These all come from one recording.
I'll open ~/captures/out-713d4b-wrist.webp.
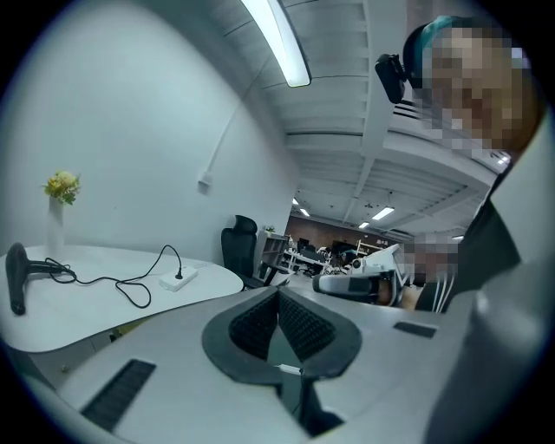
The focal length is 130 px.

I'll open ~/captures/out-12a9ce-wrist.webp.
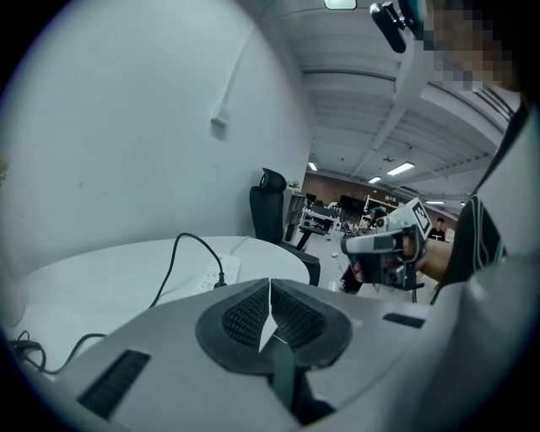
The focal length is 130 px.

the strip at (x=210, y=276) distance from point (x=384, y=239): 1.2 feet.
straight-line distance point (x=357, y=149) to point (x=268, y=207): 10.8 feet.
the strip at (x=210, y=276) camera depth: 1.0 feet.
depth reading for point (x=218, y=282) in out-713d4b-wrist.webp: 2.1 feet.
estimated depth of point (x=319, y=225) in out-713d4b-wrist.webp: 15.8 feet.
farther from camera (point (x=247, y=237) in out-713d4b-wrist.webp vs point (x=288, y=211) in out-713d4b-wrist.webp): Point (x=288, y=211) in out-713d4b-wrist.webp.
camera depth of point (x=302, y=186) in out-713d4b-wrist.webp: 11.7 feet.
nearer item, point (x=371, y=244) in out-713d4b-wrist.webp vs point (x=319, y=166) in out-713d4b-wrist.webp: Point (x=319, y=166) in out-713d4b-wrist.webp.
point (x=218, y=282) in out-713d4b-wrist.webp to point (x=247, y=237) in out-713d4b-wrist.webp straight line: 2.4 feet.
